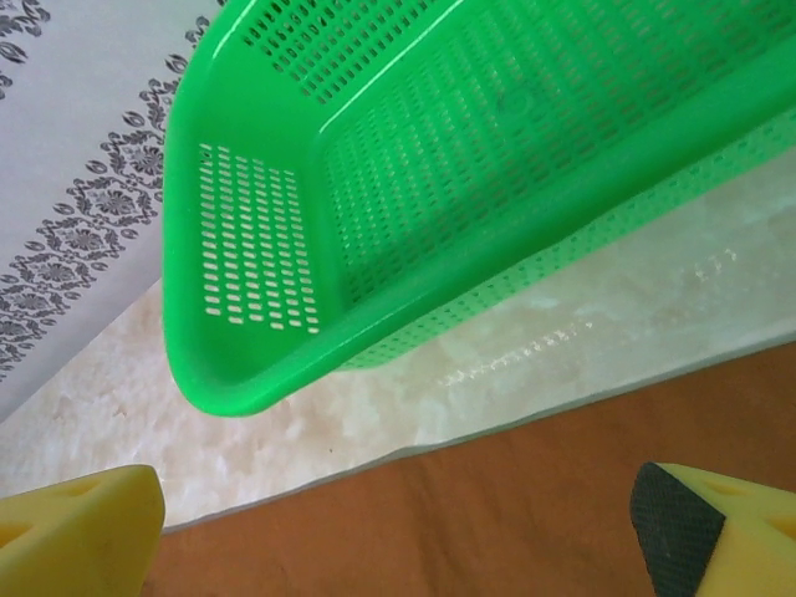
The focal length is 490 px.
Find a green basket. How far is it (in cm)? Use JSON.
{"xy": [386, 164], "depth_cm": 31.6}
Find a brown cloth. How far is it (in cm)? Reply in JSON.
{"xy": [518, 510], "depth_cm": 21.1}
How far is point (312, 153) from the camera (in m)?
0.354
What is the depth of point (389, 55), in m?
0.329
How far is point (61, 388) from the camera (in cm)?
57.8
